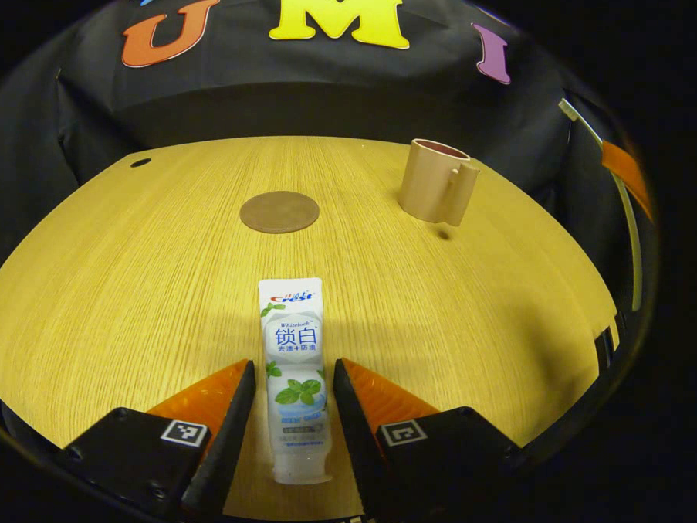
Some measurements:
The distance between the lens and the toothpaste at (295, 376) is 120 mm.
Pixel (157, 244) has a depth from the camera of 200 mm.
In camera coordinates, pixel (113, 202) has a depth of 247 mm.
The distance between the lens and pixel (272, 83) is 410 mm.
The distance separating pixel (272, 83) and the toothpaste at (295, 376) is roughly 626 mm.
